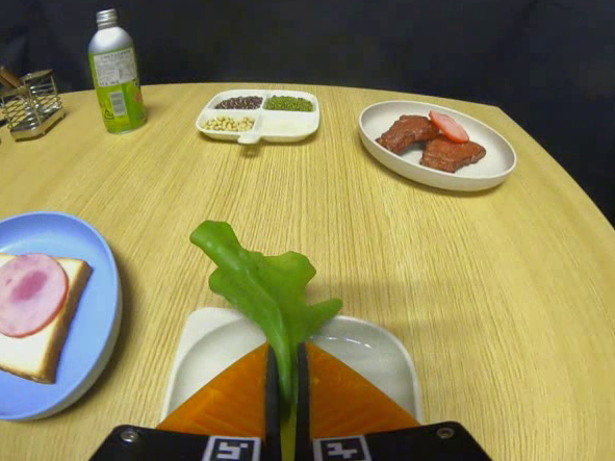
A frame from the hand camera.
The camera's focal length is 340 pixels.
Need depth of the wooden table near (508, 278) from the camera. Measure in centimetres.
It's roughly 24.7 centimetres from the lens.
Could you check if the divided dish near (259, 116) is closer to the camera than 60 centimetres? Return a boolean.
true
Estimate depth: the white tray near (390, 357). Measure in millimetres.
Its depth is about 187 millimetres.
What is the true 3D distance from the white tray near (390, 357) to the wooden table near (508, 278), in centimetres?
13.7 centimetres or so.
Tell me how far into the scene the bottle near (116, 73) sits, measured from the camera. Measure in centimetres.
34.0 centimetres.
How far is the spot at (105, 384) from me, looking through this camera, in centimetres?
Approximately 16.4 centimetres.
